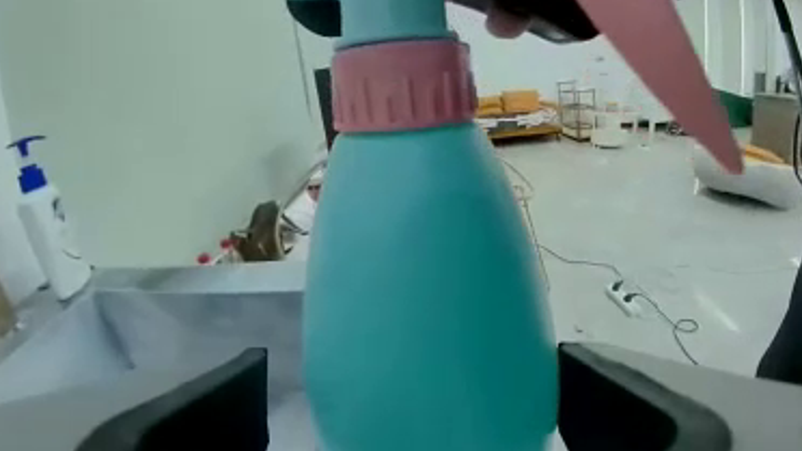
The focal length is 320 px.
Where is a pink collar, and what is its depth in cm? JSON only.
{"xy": [399, 89], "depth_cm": 6.8}
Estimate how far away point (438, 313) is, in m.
0.064
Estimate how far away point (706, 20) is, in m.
3.819
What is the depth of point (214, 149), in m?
1.035
